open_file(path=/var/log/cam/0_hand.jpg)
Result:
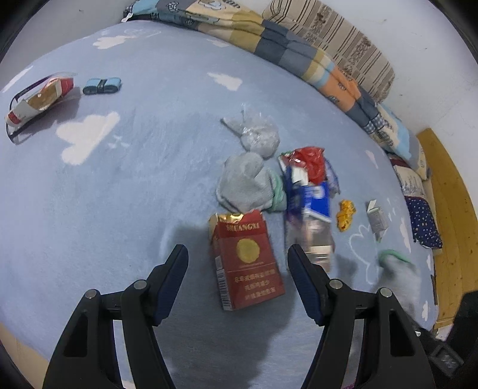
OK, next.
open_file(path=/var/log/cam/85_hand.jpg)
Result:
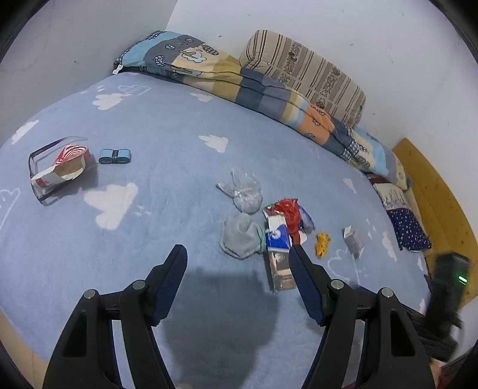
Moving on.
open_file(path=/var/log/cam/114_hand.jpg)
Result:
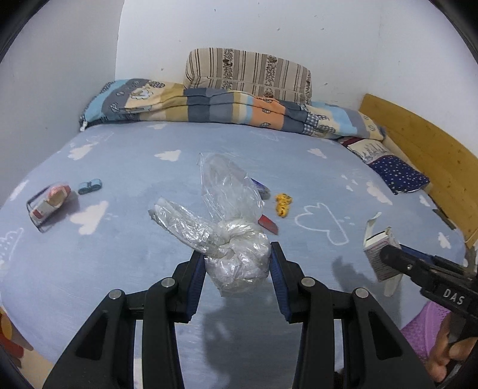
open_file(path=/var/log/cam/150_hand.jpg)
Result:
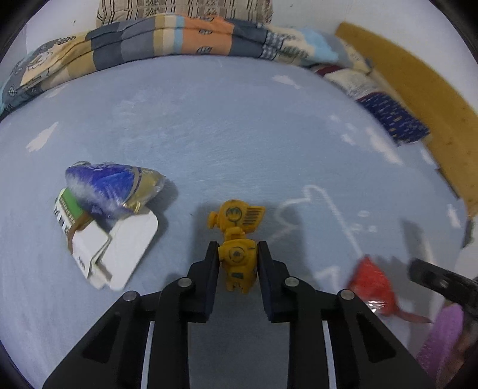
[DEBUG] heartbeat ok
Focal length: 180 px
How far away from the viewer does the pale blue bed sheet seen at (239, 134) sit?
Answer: 21.8 centimetres
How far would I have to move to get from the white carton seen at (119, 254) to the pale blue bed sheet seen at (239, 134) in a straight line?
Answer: 18.5 centimetres
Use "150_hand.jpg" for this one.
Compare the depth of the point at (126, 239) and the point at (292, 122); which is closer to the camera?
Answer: The point at (126, 239)
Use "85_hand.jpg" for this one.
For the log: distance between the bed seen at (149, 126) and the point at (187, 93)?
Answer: 31.1 centimetres
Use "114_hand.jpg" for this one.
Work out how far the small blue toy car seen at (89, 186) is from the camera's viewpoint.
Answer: 32.1 centimetres
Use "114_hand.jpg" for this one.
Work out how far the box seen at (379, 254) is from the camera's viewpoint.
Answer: 13.5 centimetres
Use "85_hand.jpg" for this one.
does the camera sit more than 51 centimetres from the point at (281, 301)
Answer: No
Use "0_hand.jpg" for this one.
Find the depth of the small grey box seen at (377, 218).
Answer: 29.6 centimetres
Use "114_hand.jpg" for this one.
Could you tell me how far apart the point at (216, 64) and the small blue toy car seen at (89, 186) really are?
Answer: 90.2 centimetres
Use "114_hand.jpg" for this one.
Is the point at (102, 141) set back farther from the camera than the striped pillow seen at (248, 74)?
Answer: No
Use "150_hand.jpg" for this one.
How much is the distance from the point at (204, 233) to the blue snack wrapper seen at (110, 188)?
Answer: 7.8 centimetres
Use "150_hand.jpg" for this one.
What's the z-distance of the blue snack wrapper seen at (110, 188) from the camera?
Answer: 9.9 centimetres
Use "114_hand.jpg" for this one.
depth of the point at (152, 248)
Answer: 25.6 centimetres
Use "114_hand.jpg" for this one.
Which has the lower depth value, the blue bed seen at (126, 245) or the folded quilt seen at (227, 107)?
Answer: The blue bed
